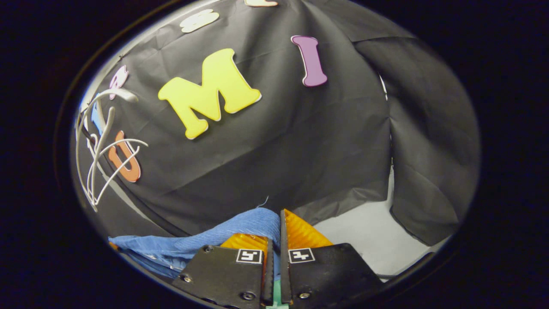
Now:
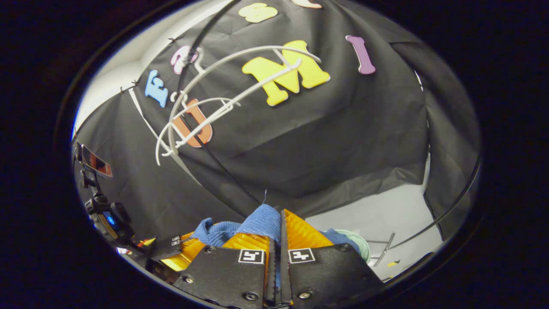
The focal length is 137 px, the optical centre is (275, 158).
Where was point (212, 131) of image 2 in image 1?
[140, 168]
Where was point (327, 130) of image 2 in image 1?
[261, 163]
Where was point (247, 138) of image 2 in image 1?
[173, 176]
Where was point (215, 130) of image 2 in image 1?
[142, 167]
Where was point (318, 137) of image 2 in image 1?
[252, 172]
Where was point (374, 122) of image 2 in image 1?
[324, 145]
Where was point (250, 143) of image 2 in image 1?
[177, 181]
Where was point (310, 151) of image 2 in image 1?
[245, 187]
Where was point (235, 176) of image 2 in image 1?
[174, 212]
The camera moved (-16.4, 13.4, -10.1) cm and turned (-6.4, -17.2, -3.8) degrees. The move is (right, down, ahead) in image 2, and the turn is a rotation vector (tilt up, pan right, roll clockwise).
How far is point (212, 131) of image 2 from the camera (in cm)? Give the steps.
Match in image 1: (140, 168)
Lens distortion: too large to triangulate
Depth ~ 75.7 cm
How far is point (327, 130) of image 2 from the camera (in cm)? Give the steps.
Match in image 1: (261, 163)
Lens distortion: too large to triangulate
Depth ~ 71.0 cm
